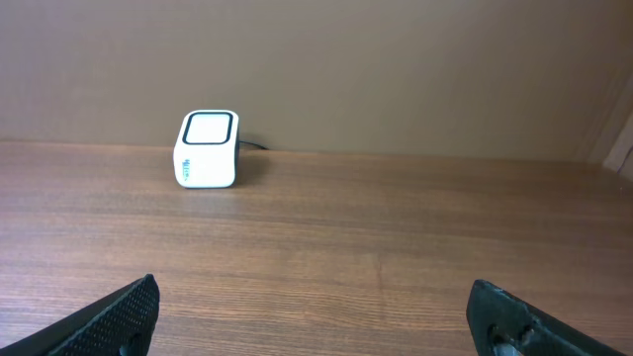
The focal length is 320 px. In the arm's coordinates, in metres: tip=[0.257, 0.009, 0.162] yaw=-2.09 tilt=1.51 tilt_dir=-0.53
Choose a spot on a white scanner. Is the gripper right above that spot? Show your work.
White scanner: pixel (208, 143)
Going straight down, the gripper lands: below the picture
Offset right in the picture ≈ -0.156 m
Offset up in the picture ≈ 0.383 m
Picture right, in the arm's axes = (cos(yaw), sin(yaw)) = (cos(-2.09), sin(-2.09)) = (-0.496, -0.868)
Picture up, in the arm's axes = (-sin(yaw), cos(yaw)) = (0.868, -0.496)
Move = offset right · picture right + offset up · picture up = -0.156 · (-0.496, -0.868) + 0.383 · (0.868, -0.496) = (0.410, -0.055) m
New position = tip + move = (0.257, 0.009) + (0.410, -0.055) = (0.667, -0.046) m
Distance to move = √(0.410² + (-0.055)²) = 0.414 m
Lined up (within 0.02 m)? 0.414 ≥ 0.02, so no
